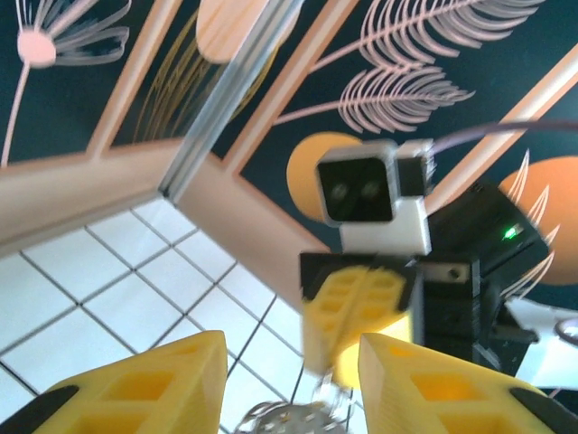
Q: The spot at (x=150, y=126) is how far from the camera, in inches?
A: Close to 22.1 inches.
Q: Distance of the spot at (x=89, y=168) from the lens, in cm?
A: Looks like 50.1 centimeters.
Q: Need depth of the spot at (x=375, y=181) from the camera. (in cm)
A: Approximately 19.5 centimeters.
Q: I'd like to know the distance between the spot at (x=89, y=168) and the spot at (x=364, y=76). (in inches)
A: The distance is about 18.3 inches.
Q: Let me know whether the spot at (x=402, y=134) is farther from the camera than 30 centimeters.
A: Yes.
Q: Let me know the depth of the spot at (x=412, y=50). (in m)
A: 0.589 meters from the camera.
